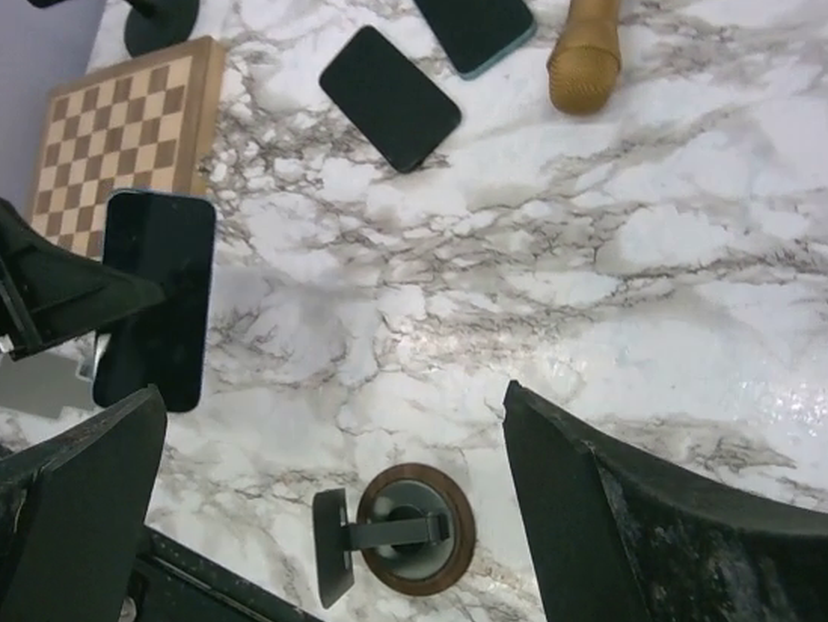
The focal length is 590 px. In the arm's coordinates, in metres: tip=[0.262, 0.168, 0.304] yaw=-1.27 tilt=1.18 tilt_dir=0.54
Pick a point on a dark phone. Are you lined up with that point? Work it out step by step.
Dark phone: at (160, 234)
Where the gripper would land if lowered vertically: (567, 443)
Gap right in the image ~ -0.219 m
Gap up in the image ~ 0.139 m
Image right, in the arm's axes = (cos(yaw), sin(yaw)) = (cos(-1.27), sin(-1.27)) = (0.296, -0.955)
Image up, in the arm's axes = (-sin(yaw), cos(yaw)) = (0.955, 0.296)
Move = gap right * image right + gap up * image up = -0.219 * (0.296, -0.955) + 0.139 * (0.955, 0.296) = (0.068, 0.250) m
New position = tip + move = (0.262, 0.168) + (0.068, 0.250) = (0.330, 0.418) m
Length of the move = sqrt(0.068**2 + 0.250**2) = 0.259 m
Lined up (within 0.02 m)? 0.259 >= 0.02, so no
